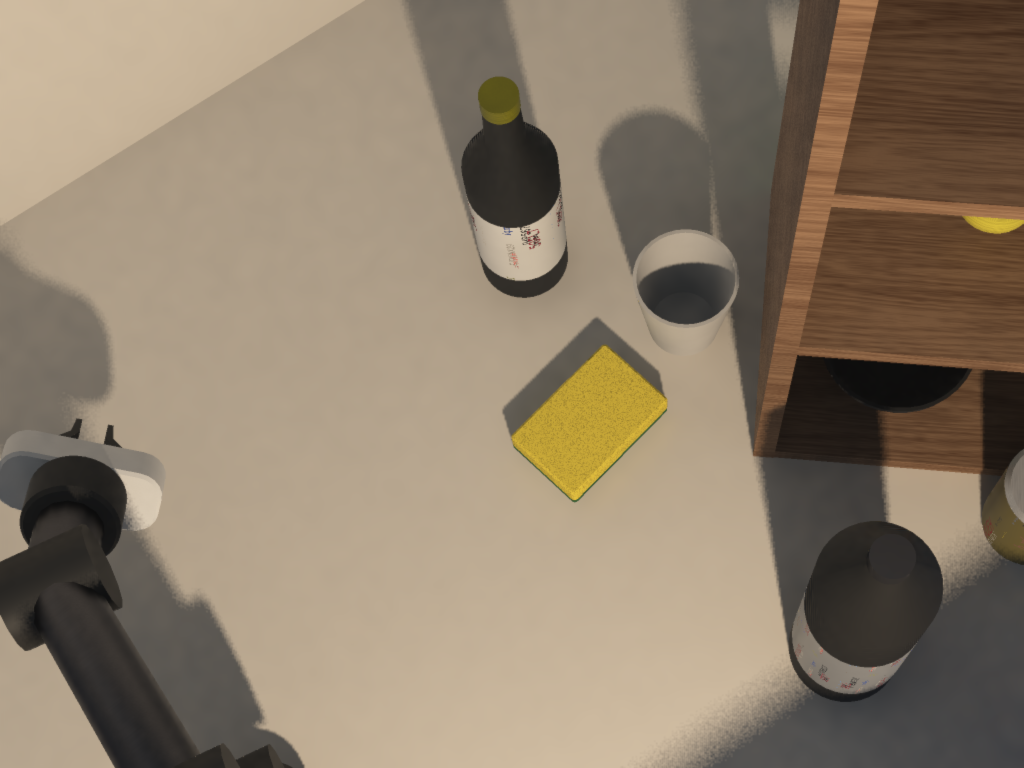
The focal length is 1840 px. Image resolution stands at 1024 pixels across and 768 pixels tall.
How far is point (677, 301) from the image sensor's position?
1578 millimetres

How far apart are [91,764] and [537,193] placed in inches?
23.02

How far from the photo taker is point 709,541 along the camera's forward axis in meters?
1.512

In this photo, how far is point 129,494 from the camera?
1.410 m

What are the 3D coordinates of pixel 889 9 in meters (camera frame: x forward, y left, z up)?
(1.075, -0.221, 0.219)

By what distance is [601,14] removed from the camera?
5.505ft

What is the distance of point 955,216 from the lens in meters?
1.301

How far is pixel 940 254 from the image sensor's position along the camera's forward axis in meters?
1.292

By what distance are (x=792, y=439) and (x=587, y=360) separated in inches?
7.18

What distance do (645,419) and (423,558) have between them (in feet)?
0.713

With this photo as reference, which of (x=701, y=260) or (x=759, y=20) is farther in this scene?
(x=759, y=20)

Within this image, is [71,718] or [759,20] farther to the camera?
[759,20]

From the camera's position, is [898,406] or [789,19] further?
[789,19]

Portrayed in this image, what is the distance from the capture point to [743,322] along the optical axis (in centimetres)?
157.2

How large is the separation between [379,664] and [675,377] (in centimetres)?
34.6

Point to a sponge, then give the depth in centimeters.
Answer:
(589,423), 152.4 centimeters

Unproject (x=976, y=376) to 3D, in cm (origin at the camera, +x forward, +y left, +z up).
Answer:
(152.4, -38.5, 0.6)

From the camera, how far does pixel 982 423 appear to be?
1.511 meters
